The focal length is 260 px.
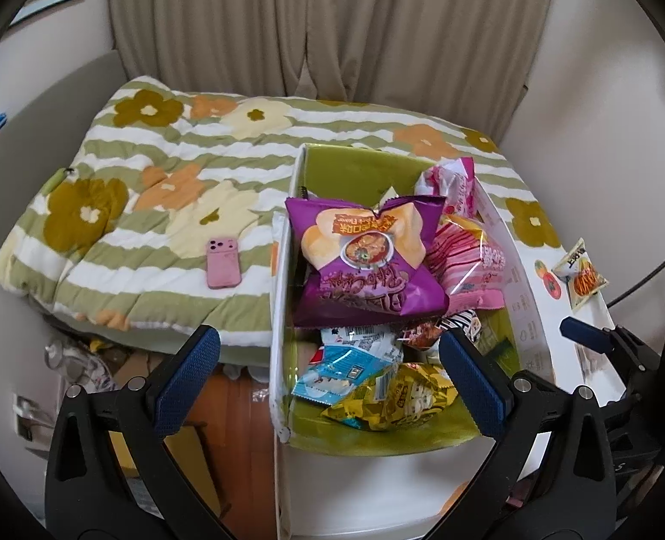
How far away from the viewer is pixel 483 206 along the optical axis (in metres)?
0.321

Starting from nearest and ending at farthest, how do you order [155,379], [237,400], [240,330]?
[155,379] < [240,330] < [237,400]

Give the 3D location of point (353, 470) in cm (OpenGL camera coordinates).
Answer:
(2.2, -21.9, -22.2)

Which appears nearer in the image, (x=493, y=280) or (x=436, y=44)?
(x=493, y=280)

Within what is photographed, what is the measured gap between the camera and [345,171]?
33.5 cm

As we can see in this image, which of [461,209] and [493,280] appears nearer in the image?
[493,280]

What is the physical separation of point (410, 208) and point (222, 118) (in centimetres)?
102.1

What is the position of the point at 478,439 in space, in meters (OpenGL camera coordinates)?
(0.184, -0.218, -0.242)

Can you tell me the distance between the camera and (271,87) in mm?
1033

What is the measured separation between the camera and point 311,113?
3.300ft

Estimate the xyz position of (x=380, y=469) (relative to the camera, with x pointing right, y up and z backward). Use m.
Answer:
(0.053, -0.221, -0.224)

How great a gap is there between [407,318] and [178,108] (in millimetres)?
1184

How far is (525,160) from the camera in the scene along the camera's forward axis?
1087 mm

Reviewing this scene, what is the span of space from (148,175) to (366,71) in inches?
43.71

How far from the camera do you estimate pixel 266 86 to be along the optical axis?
1.033m

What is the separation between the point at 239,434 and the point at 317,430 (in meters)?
0.772

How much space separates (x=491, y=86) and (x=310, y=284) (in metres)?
1.613

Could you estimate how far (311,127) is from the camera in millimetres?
968

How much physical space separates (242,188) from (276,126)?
397mm

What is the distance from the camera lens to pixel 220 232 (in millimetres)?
603

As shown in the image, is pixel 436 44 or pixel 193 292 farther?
pixel 436 44

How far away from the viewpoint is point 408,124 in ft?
3.478

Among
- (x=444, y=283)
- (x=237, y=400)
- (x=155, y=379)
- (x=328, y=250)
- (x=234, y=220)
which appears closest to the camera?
(x=155, y=379)
